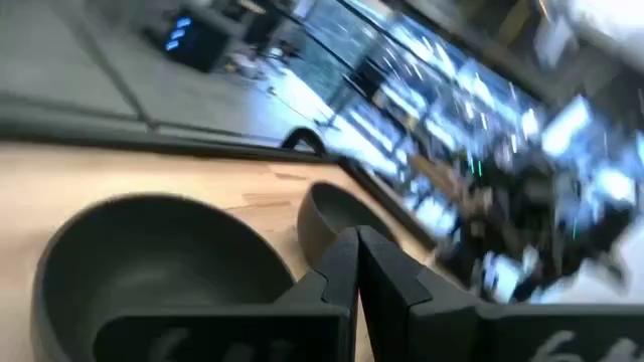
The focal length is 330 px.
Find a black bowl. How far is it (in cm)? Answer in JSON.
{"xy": [153, 251], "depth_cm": 23.7}
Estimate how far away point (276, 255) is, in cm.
25.5
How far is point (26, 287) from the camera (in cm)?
20.1
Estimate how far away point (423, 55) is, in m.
3.55
